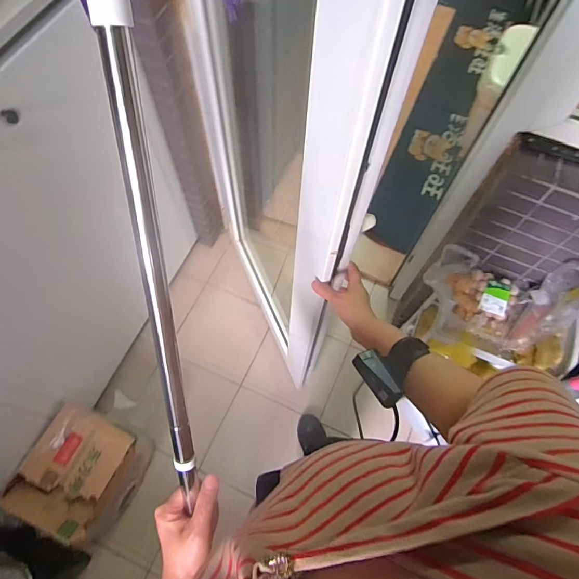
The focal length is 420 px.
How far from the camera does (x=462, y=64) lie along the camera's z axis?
1945 mm

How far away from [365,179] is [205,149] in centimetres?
89.6

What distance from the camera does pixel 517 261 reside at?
38.14 inches

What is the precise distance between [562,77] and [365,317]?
0.538 meters

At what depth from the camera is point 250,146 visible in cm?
123.1

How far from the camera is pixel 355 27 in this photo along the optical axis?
0.315 metres

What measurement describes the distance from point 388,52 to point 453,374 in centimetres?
32.7

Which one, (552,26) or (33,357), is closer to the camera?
(552,26)

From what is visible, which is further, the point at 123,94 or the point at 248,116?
the point at 248,116

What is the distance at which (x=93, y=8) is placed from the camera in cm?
23.9

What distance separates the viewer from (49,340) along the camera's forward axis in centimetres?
107.4

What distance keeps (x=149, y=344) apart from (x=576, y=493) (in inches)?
52.89

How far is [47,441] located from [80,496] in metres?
0.170

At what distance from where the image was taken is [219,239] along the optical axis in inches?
62.95

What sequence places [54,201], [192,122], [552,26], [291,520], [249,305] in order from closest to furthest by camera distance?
1. [291,520]
2. [552,26]
3. [54,201]
4. [192,122]
5. [249,305]

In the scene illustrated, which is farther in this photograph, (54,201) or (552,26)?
(54,201)

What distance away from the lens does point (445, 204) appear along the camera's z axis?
1.077m

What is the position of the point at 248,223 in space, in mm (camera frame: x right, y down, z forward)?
(-143, -227, 1438)

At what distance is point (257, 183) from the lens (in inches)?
56.07

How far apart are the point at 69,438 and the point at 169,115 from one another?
0.874m

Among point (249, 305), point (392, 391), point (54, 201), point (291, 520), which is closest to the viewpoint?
point (291, 520)

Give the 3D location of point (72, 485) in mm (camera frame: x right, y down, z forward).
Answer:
(-552, 499, 1058)

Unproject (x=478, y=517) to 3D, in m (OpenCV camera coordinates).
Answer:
(0.098, 0.118, 0.216)
